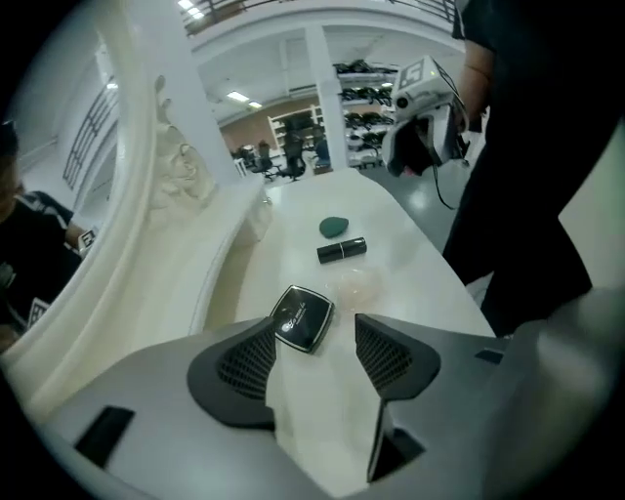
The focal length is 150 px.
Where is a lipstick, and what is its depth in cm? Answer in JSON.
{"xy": [342, 251], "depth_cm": 21.3}
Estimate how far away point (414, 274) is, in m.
0.178
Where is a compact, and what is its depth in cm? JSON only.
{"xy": [304, 317], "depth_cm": 15.6}
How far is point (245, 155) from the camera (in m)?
3.811
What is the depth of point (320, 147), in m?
2.658
